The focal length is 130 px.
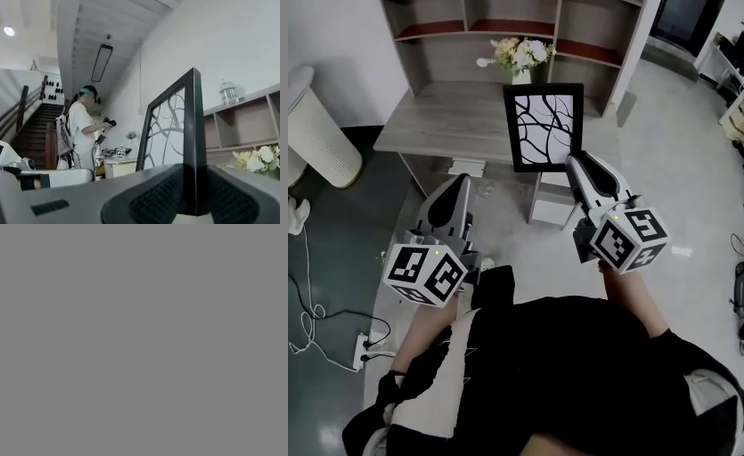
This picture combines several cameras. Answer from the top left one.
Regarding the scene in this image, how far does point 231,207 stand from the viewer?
2.47 inches

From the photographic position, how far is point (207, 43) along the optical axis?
0.899 meters

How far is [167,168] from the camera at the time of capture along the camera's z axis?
10.1cm

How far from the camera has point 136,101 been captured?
2199mm

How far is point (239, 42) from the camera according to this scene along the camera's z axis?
628 millimetres

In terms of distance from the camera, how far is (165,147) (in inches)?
5.65

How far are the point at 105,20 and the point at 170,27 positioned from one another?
1.126 meters

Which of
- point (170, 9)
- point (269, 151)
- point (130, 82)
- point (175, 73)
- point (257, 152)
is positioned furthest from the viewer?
point (130, 82)

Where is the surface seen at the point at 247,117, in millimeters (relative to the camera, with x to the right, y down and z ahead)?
(577, 41, 581)

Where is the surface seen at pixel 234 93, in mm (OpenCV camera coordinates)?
(495, -98, 596)

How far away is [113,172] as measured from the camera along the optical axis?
1.287 m

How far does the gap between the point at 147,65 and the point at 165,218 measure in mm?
2019

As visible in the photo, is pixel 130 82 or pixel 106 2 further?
pixel 130 82

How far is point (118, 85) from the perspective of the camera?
11.742ft

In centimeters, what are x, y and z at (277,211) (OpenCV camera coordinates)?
(5.2, 4.6, 3.0)

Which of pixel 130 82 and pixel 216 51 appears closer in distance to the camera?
pixel 216 51

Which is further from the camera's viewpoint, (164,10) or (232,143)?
(164,10)

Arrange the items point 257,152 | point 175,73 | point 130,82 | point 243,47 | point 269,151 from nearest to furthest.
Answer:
point 269,151
point 257,152
point 243,47
point 175,73
point 130,82

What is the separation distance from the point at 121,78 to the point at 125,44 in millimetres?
978

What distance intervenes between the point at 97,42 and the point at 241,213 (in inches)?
113.59

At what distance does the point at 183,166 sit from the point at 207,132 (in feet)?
2.848

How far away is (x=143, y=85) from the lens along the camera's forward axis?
2.028m

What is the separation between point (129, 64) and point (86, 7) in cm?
137.2
